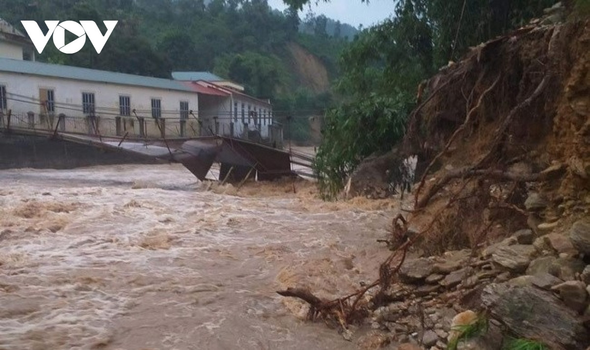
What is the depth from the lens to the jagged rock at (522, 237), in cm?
532.4
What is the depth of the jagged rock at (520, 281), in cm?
445.3
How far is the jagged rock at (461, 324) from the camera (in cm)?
447.3
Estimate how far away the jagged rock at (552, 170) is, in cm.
530.9
